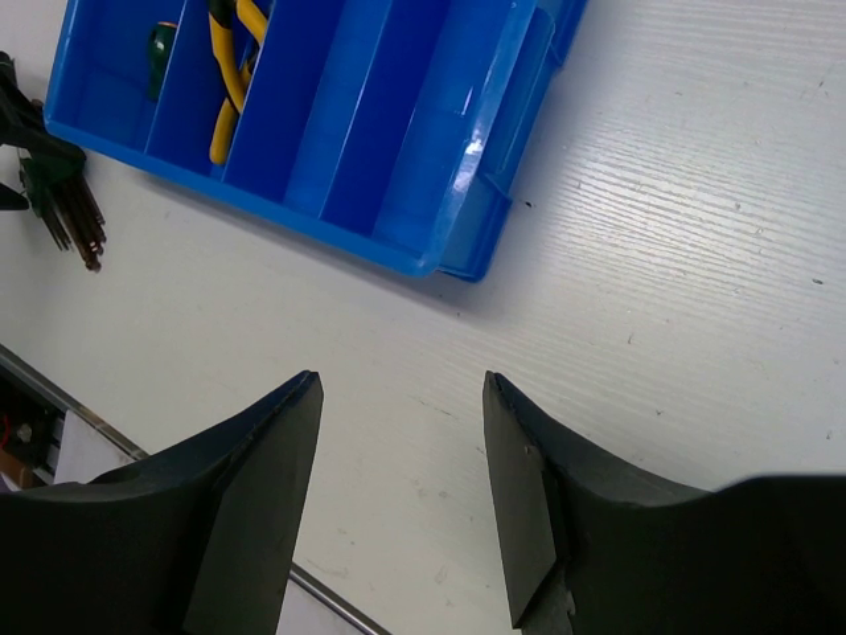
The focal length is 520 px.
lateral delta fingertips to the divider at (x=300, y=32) Left: 7.7 cm
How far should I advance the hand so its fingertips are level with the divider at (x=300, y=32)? 28.5 cm
